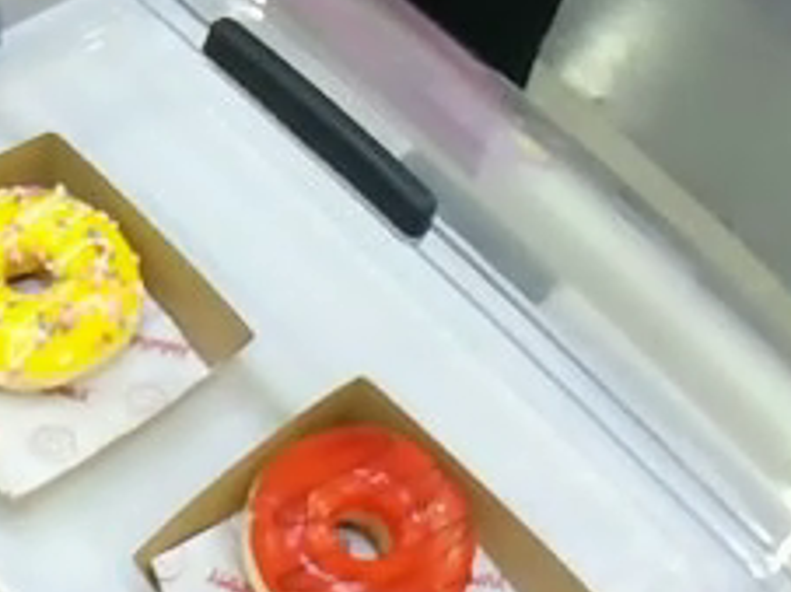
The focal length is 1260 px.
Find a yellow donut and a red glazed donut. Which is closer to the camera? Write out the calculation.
Yellow donut: at (29, 278), depth ≈ 54.7 cm
Red glazed donut: at (341, 481), depth ≈ 48.8 cm
Compare the depths: 48.8 < 54.7
Answer: red glazed donut
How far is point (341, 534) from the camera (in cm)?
48.8
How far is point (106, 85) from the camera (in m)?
0.620
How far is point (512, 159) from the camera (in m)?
0.383
